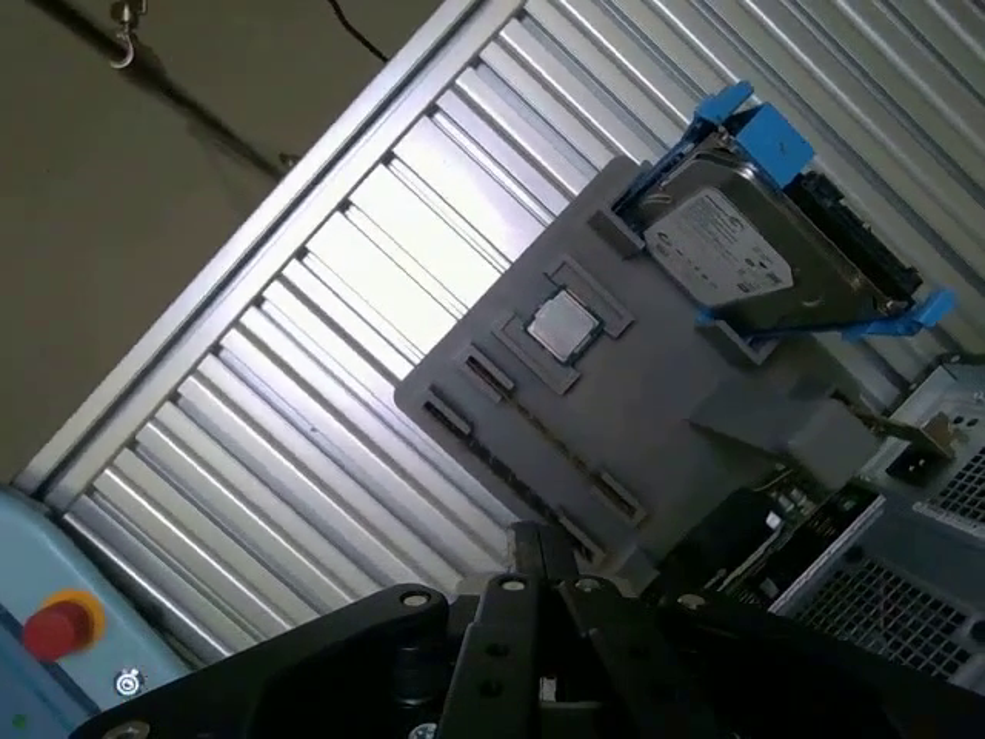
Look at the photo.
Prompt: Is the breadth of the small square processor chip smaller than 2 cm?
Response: no

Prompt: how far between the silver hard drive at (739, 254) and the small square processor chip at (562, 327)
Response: 11.1 cm

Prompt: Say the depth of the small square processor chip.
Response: 35.9 cm

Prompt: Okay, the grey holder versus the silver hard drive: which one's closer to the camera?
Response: the silver hard drive

